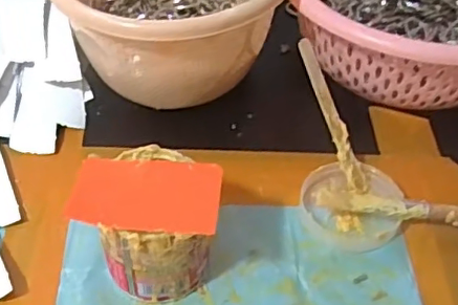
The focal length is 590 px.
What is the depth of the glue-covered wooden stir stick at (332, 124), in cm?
39.9
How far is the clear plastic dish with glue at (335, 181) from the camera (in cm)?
39.0
